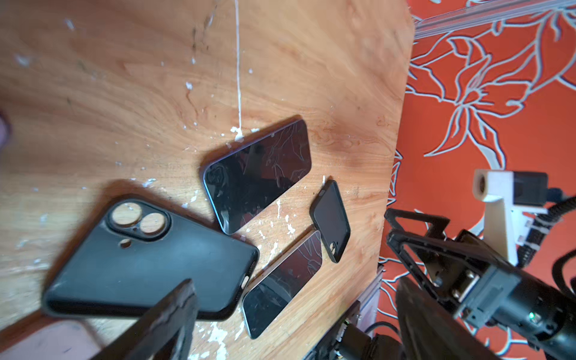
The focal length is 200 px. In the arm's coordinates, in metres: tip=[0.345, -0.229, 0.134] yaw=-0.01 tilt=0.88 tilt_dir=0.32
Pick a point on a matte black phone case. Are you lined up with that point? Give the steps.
Matte black phone case: at (111, 280)
Going straight down, the gripper lands at: (186, 219)
Gap right in the image ~ -0.050 m
Gap up in the image ~ -0.025 m
Image right, in the arm's axes = (cos(yaw), sin(yaw)) = (cos(-0.01), sin(-0.01)) = (1.000, -0.010)
Image up, in the arm's axes = (-sin(yaw), cos(yaw)) = (0.010, 1.000)
Move = gap right * image right + gap up * image up = -0.050 * (1.000, -0.010) + (-0.025) * (0.010, 1.000) = (-0.050, -0.025) m
Goal = tip + move = (0.345, -0.229) + (-0.050, -0.025) = (0.295, -0.254) m
Distance to move = sqrt((-0.050)**2 + (-0.025)**2) = 0.056 m
Lined up (within 0.02 m)? 0.056 >= 0.02, so no
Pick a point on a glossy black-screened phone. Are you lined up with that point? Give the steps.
Glossy black-screened phone: at (247, 179)
Going straight down, the gripper lands at: (186, 219)
Gap right in the image ~ 0.059 m
Gap up in the image ~ 0.022 m
Image right, in the arm's axes = (cos(yaw), sin(yaw)) = (cos(-0.01), sin(-0.01)) = (1.000, -0.010)
Image up, in the arm's axes = (-sin(yaw), cos(yaw)) = (0.010, 1.000)
Move = gap right * image right + gap up * image up = 0.059 * (1.000, -0.010) + 0.022 * (0.010, 1.000) = (0.059, 0.021) m
Goal = tip + move = (0.345, -0.229) + (0.059, 0.021) = (0.404, -0.208) m
Distance to move = sqrt(0.059**2 + 0.021**2) = 0.063 m
Lined up (within 0.02 m)? 0.063 >= 0.02, so no
